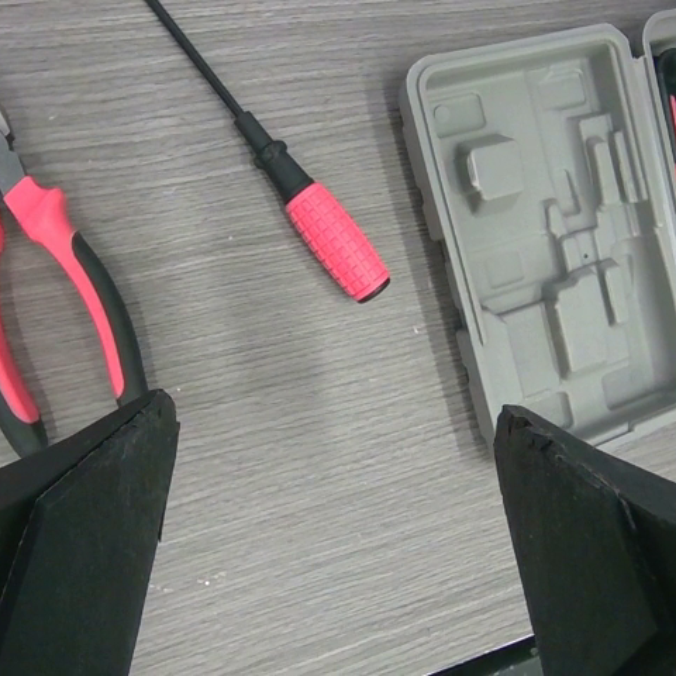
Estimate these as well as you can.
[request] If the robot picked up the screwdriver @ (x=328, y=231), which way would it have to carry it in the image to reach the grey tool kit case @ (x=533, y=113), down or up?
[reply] up
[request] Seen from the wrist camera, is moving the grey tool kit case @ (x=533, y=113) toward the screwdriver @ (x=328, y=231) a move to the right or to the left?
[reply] left
